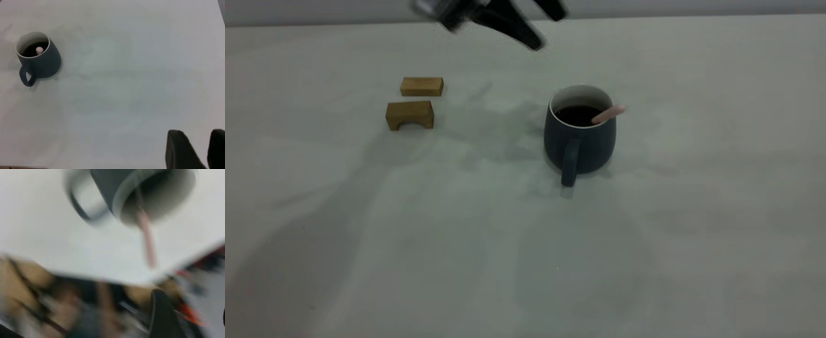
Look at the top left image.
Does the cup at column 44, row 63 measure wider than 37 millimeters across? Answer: yes
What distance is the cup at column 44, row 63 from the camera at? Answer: around 514 millimeters
